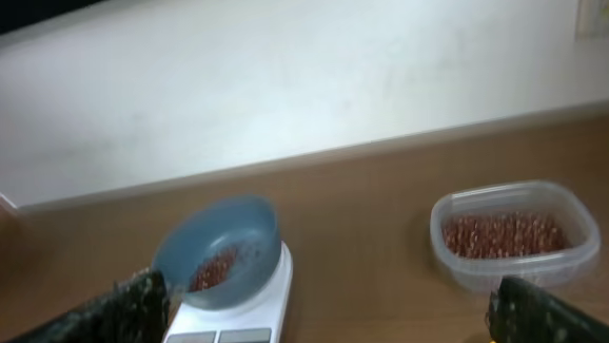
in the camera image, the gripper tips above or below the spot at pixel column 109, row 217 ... below
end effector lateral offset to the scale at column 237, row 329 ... left 11.9 centimetres
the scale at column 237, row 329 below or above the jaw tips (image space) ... below
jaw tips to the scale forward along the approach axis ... 22.0 centimetres
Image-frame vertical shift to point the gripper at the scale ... down
